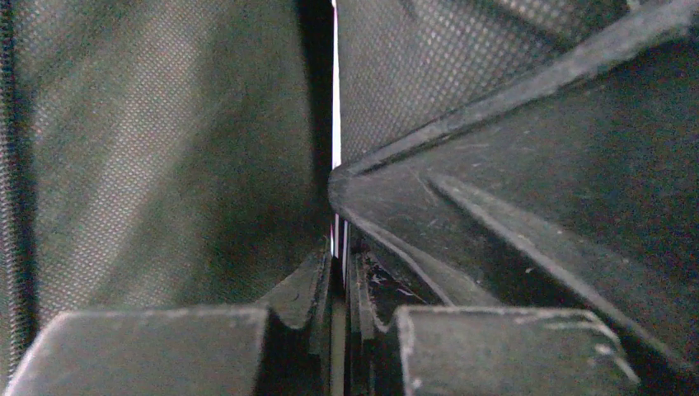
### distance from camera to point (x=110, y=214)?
0.124 metres

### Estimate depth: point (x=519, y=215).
0.061 metres

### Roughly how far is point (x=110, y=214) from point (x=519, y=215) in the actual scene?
0.131 metres

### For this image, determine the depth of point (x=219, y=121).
0.134 metres

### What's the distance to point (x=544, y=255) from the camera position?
0.057 metres

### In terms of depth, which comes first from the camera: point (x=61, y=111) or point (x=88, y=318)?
point (x=88, y=318)

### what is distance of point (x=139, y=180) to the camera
0.125 metres

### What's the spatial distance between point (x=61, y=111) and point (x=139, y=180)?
0.032 metres

